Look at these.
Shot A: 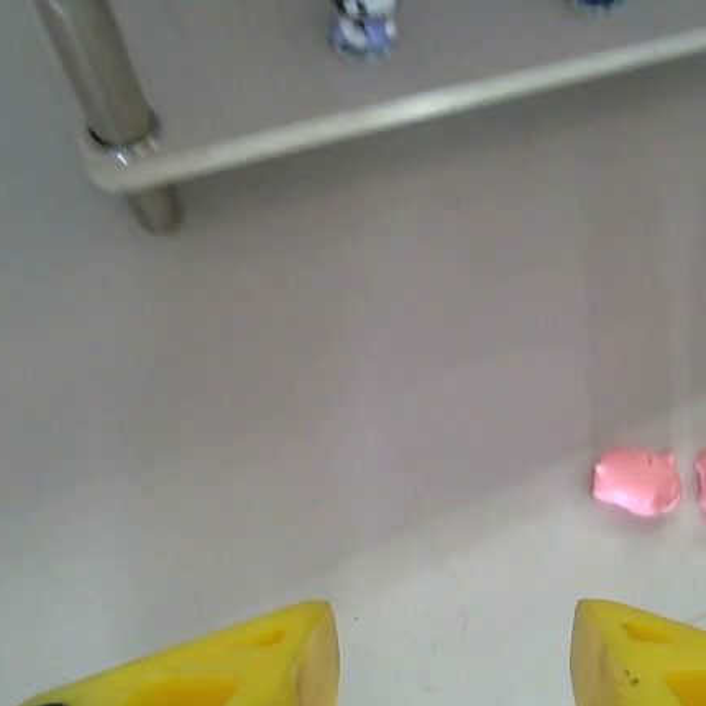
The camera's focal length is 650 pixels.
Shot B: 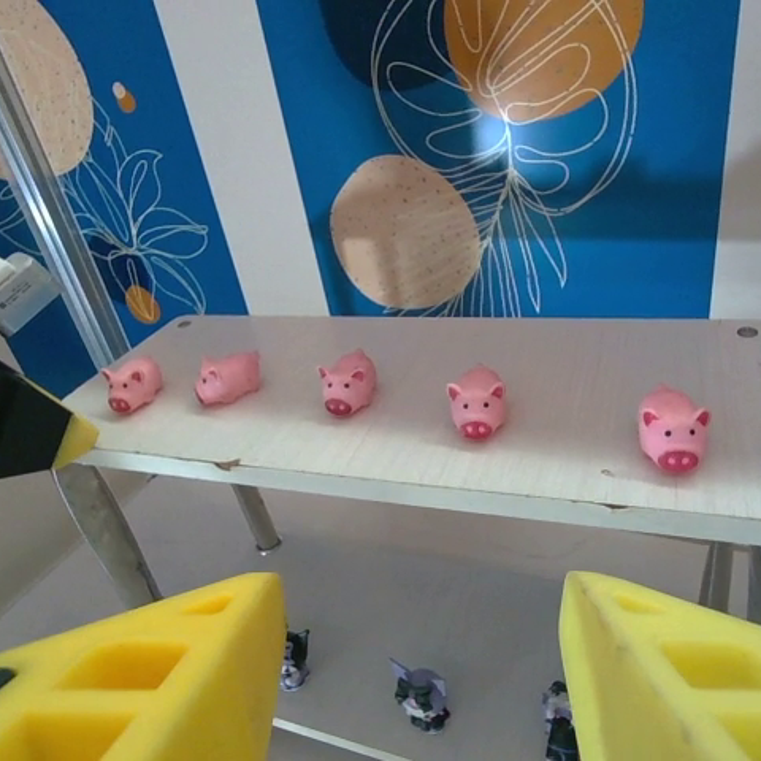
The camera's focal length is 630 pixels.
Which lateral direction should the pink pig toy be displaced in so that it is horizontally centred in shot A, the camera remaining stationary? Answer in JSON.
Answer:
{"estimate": "left"}
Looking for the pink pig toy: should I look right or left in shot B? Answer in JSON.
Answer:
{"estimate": "left"}
